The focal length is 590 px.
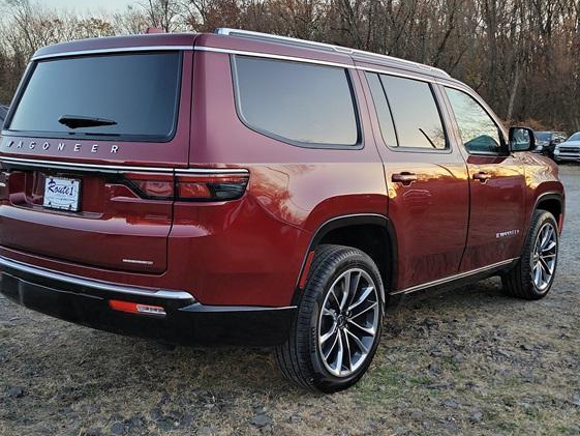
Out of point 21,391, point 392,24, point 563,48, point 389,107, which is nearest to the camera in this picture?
point 21,391

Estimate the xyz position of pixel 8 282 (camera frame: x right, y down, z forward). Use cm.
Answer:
(-149, 34, 310)

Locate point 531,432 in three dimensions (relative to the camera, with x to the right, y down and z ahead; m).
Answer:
(1.18, 1.04, 2.89)

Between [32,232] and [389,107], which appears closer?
[32,232]

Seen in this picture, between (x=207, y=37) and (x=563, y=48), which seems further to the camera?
(x=563, y=48)

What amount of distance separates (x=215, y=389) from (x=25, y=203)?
56.3 inches

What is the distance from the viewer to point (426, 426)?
2.92 metres

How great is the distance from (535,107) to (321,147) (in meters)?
42.7

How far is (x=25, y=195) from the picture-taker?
121 inches

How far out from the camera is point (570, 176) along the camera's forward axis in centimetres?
2182

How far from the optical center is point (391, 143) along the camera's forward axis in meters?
3.62

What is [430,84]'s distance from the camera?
4.21 meters

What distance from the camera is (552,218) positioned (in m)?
5.29

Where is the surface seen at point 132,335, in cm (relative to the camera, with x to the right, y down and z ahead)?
(-73, 55, 273)

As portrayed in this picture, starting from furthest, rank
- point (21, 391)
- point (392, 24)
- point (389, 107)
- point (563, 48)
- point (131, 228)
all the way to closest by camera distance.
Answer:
point (563, 48), point (392, 24), point (389, 107), point (21, 391), point (131, 228)

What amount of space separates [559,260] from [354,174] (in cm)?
462

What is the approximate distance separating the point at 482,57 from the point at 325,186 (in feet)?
137

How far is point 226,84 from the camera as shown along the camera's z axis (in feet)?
9.01

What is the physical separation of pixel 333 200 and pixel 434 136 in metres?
1.36

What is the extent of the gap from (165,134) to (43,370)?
68.6 inches

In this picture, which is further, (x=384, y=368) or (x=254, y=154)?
(x=384, y=368)

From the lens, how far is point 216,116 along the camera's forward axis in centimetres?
265

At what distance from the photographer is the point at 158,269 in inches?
103
